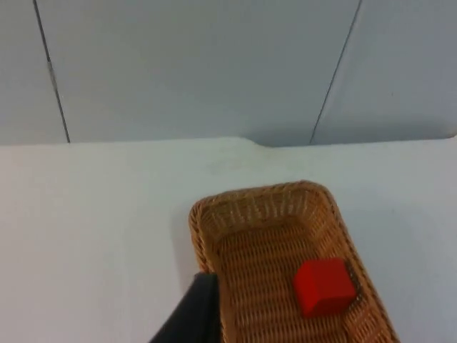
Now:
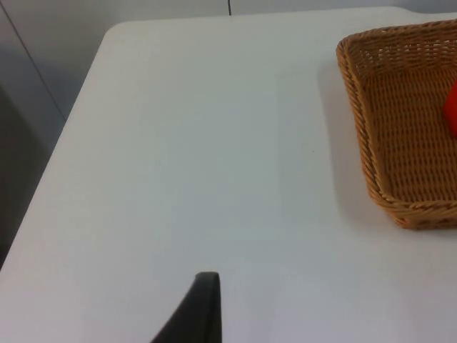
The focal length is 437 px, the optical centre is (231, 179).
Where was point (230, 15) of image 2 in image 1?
[69, 143]
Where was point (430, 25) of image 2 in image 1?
[276, 188]
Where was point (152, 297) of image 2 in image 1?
out of view
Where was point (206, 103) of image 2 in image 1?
[39, 280]
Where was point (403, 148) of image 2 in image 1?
[259, 335]
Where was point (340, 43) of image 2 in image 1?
[193, 210]
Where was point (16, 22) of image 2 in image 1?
out of view
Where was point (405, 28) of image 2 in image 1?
[255, 192]
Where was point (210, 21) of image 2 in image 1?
[44, 150]
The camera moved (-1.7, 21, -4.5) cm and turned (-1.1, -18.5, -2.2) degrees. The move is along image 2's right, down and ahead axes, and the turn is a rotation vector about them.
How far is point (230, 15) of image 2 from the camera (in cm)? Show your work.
Match in image 1: (69, 143)
Lens distortion: small
Corrected for the turn = (69, 143) rotated by (1.1, 18.5, 2.2) degrees = (218, 134)
Disparity in y = 134 - 15 = 119 px
Pixels from centre = 134 - 179 = -45 px
Depth = (focal length * move down - pixels from centre * move ahead) / disparity = (437 * 21 - (-45) * (-4.5)) / 119 = (9177 - 202.5) / 119 = 8974.5 / 119 = 75.4 cm
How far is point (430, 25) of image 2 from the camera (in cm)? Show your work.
Match in image 1: (276, 188)
Lens distortion: small
Corrected for the turn = (276, 188) rotated by (1.1, 18.5, 2.2) degrees = (429, 185)
Disparity in y = 185 - 25 = 160 px
Pixels from centre = 185 - 179 = 6 px
Depth = (focal length * move down - pixels from centre * move ahead) / disparity = (437 * 21 - 6 * (-4.5)) / 160 = (9177 - (-27)) / 160 = 9204 / 160 = 57.5 cm
